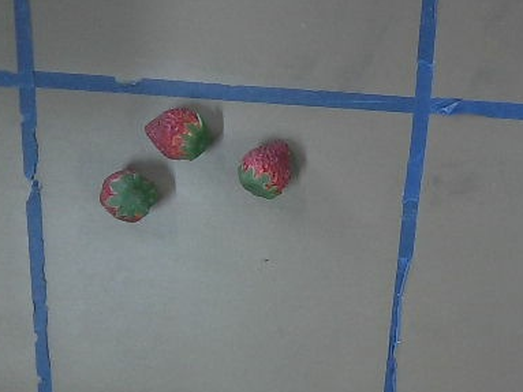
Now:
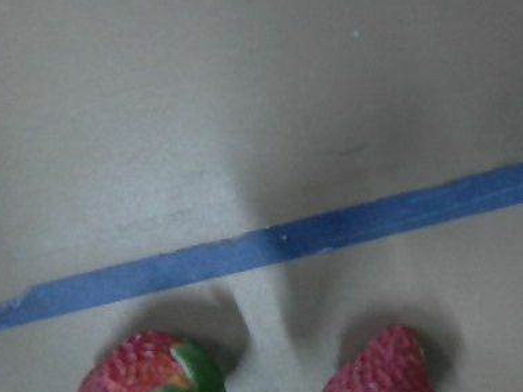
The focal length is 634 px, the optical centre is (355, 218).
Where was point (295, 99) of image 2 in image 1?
[275, 40]
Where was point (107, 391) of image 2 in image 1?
[169, 117]
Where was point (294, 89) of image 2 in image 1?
[275, 37]
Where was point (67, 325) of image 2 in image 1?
[149, 100]
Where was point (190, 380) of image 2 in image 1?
[200, 127]
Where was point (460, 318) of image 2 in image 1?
[308, 149]
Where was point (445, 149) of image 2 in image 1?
[321, 77]
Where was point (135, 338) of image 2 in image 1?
[181, 108]
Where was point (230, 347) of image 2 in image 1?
[212, 133]
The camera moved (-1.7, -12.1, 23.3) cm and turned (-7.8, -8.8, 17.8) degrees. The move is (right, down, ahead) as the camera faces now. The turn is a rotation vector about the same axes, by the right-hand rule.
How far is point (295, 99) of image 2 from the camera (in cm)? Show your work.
Match in image 1: (275, 40)
Lens distortion: small
Corrected for the turn = (275, 40) rotated by (7.8, 8.8, -17.8) degrees = (304, -33)
Disparity in y = -33 − 99 = -132 px
Pixels from centre = -33 − 218 = -251 px
Depth = (focal length × move down − pixels from centre × move ahead) ÷ disparity = (634 × (-12.1) − (-251) × 23.3) ÷ (-132) = (-7671.4 − (-5848.3)) ÷ (-132) = -1823.1 ÷ (-132) = 13.8 cm
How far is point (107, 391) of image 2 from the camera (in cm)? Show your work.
Match in image 1: (169, 117)
Lens distortion: small
Corrected for the turn = (169, 117) rotated by (7.8, 8.8, -17.8) degrees = (232, 80)
Disparity in y = 80 − 391 = -311 px
Pixels from centre = 80 − 218 = -138 px
Depth = (focal length × move down − pixels from centre × move ahead) ÷ disparity = (634 × (-12.1) − (-138) × 23.3) ÷ (-311) = (-7671.4 − (-3215.4)) ÷ (-311) = -4456 ÷ (-311) = 14.3 cm
